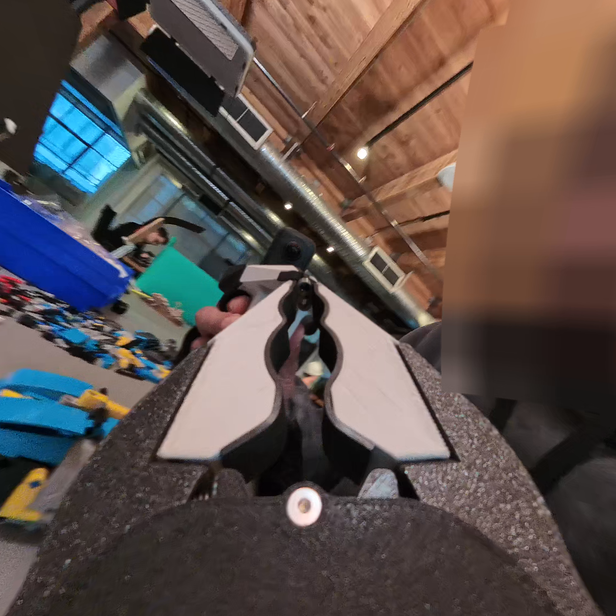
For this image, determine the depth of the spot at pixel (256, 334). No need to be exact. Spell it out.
four inches
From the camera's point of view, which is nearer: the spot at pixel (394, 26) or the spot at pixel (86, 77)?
the spot at pixel (394, 26)
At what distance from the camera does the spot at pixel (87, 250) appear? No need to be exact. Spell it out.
twenty inches
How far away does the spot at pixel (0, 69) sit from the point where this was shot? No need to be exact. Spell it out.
sixteen inches
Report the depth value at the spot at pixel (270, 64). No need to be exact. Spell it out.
one hundred thirty-eight inches
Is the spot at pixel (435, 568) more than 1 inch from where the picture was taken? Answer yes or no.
yes
